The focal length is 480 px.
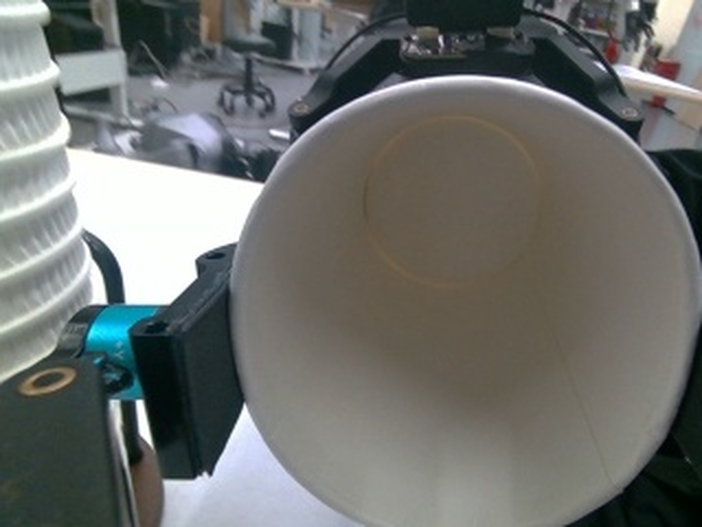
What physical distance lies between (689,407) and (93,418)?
93mm

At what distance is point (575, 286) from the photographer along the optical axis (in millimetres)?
116

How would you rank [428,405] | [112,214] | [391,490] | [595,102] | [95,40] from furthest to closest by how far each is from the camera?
[95,40] → [112,214] → [595,102] → [428,405] → [391,490]

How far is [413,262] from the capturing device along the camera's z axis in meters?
0.17

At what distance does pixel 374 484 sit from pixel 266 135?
9.589 ft

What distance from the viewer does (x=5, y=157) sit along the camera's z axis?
0.12 metres

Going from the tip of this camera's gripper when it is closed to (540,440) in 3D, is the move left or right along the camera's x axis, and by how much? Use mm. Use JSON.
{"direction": "right", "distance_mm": 21}

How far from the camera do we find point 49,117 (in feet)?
0.43

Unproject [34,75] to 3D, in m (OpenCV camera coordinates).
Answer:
(-0.077, -0.046, 0.124)

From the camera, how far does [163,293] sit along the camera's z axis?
37.3 cm

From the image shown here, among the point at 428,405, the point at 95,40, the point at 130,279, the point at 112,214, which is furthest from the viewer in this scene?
the point at 95,40

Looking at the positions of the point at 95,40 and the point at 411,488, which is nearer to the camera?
the point at 411,488

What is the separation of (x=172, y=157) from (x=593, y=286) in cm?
201.6

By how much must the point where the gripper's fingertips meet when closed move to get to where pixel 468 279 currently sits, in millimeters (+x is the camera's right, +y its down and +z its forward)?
(21, -2, 51)

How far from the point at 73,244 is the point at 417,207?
0.347 ft

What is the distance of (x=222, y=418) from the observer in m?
0.09

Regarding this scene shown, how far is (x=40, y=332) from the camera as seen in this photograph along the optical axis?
0.461 ft

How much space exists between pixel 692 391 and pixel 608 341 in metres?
0.02

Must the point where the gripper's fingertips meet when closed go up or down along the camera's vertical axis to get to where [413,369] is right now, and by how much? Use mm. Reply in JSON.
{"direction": "down", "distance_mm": 23}

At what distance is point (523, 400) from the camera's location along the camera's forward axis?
0.12 metres

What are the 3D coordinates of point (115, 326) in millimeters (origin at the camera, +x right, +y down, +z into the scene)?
(-40, 11, 85)

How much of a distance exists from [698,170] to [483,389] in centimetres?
29.2

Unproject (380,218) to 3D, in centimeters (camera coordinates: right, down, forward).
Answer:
(1.1, -1.6, 16.5)

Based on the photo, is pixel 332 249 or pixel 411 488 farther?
pixel 332 249

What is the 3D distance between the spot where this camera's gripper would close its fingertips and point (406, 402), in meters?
0.03

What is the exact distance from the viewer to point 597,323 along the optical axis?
101 mm
